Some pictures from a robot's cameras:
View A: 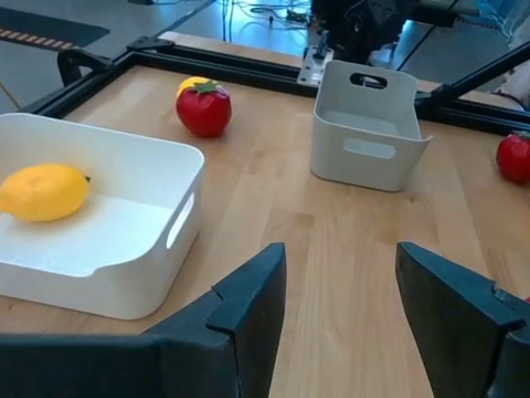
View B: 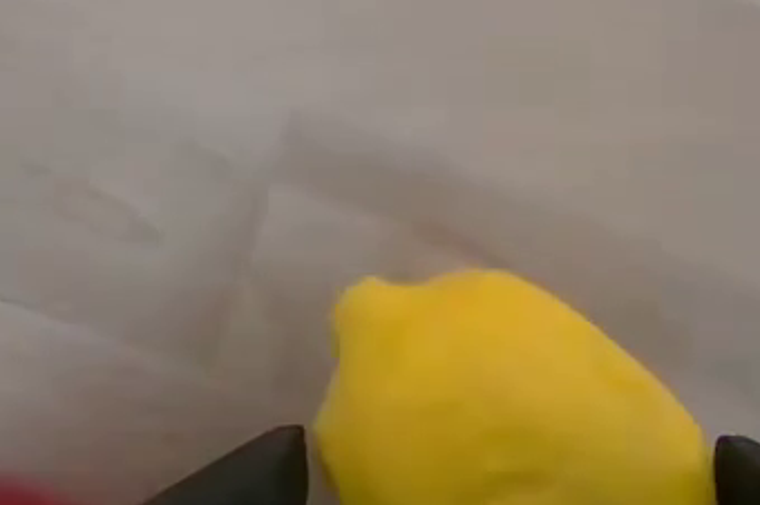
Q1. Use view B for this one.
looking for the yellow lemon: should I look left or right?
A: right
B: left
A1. A

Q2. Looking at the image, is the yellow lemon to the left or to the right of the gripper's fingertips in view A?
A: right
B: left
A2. B

